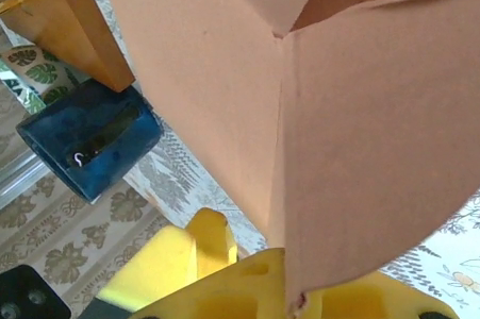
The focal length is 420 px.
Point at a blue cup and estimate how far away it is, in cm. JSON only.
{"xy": [93, 135], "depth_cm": 32.0}
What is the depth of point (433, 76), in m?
0.062
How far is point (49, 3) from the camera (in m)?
0.300
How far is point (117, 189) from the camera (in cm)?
77.2
